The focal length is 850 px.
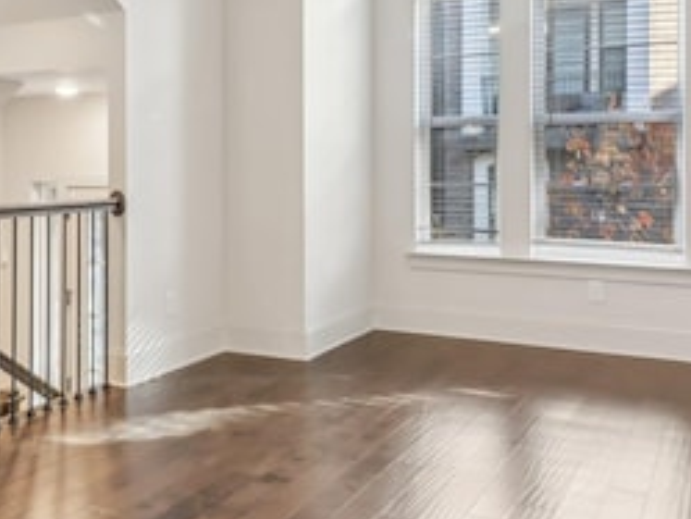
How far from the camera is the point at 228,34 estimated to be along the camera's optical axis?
5223 mm

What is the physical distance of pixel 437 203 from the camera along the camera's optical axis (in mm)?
5926

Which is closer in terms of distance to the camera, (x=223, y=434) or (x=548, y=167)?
(x=223, y=434)

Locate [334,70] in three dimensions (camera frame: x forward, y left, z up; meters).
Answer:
(5.38, 0.08, 1.22)

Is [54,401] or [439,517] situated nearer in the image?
[439,517]

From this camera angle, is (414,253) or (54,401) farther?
(414,253)

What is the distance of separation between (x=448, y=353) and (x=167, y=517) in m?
2.75

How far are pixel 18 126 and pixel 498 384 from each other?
425 cm

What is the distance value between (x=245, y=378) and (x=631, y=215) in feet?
8.56

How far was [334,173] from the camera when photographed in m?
5.45

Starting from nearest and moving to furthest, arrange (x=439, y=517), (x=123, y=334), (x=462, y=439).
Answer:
(x=439, y=517) < (x=462, y=439) < (x=123, y=334)

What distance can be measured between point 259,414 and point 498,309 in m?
2.16

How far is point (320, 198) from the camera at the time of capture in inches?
207

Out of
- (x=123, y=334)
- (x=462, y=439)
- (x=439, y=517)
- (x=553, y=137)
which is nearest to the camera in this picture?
(x=439, y=517)

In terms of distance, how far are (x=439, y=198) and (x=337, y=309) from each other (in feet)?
3.56

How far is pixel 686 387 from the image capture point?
4.65 metres

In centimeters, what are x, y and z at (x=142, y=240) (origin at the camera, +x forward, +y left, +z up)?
(466, 113, 12)

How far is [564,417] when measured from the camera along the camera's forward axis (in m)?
4.09

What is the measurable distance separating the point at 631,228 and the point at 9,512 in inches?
158

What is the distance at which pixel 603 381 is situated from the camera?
474cm

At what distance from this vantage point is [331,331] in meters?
5.48

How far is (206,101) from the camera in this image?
511 centimetres

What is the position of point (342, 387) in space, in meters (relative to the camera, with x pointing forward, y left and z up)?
(4.58, 0.02, -0.66)
